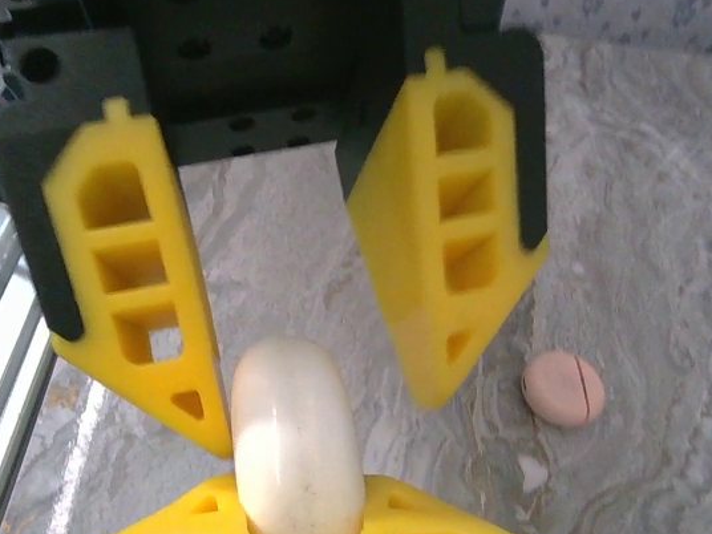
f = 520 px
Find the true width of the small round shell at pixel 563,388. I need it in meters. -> Approximately 0.050 m.
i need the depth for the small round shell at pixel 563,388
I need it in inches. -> Maybe 12.5 in.
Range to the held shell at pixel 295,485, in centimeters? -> It's roughly 7.2 cm from the lens.
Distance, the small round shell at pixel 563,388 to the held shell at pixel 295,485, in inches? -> Roughly 11.6 in in a straight line.
